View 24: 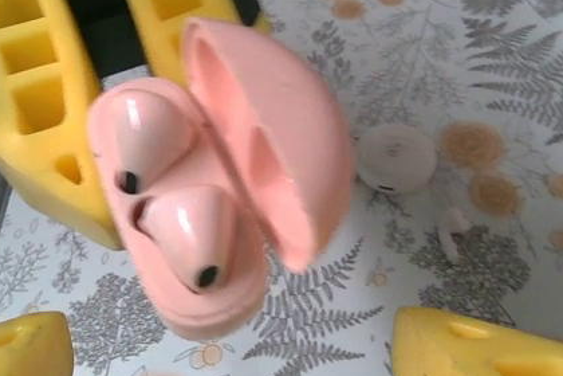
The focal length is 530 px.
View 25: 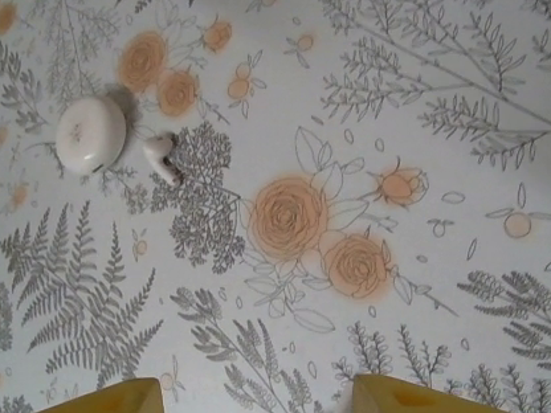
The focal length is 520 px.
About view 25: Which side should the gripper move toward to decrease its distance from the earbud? Left.
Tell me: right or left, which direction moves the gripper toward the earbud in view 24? Left.
